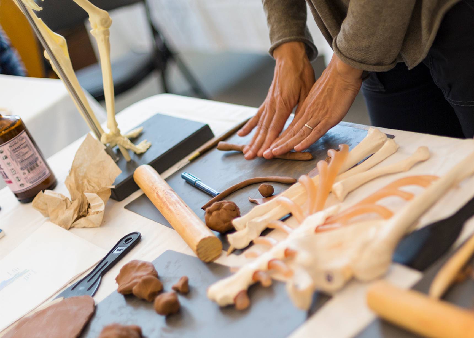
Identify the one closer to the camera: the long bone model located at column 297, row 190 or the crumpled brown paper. the long bone model
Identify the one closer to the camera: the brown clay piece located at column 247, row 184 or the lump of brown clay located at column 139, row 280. the lump of brown clay
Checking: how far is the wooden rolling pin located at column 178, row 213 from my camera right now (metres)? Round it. about 0.86 m
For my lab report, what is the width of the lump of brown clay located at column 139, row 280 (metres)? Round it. about 0.06 m
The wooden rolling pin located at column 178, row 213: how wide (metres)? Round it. about 0.03 m
